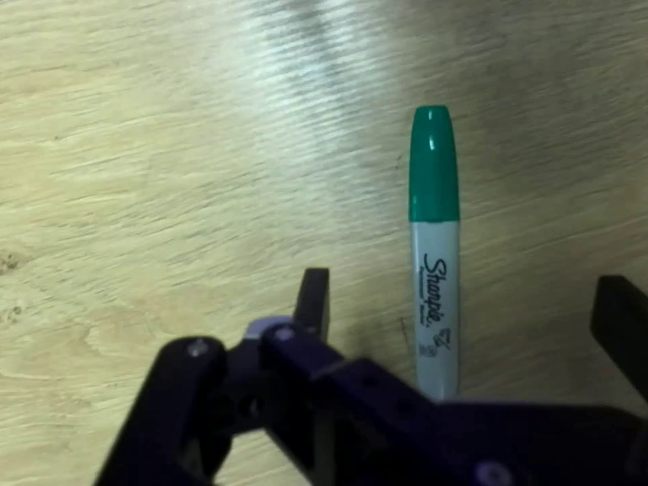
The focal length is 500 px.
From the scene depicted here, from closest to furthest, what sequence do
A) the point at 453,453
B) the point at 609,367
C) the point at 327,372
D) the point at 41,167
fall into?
the point at 453,453, the point at 327,372, the point at 609,367, the point at 41,167

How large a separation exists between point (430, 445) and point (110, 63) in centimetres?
24.6

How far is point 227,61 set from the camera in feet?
0.804

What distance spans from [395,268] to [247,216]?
78mm

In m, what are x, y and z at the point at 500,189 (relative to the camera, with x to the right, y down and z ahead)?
(0.086, -0.026, 0.236)

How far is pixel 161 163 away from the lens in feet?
0.831

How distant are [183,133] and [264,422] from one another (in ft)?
0.568

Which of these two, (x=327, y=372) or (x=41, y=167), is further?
(x=41, y=167)

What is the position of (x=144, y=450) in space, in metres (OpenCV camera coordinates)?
(-0.029, 0.034, 0.083)

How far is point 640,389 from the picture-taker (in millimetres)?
128

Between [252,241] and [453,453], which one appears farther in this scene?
[252,241]

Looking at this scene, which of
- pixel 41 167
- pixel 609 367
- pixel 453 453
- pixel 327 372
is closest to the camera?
pixel 453 453

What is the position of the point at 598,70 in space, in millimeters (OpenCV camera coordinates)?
(129, -81, 226)

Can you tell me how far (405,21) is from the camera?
23.4 cm

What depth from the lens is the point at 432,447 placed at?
0.237 ft

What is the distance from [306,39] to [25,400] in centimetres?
23.7

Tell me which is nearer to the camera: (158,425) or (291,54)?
(158,425)

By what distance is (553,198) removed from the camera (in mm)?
233

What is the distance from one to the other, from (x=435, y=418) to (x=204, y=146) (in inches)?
7.92

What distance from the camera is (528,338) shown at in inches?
9.45

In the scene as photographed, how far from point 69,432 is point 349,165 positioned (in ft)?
0.665

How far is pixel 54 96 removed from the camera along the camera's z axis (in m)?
0.256

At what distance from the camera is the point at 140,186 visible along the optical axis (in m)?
0.256
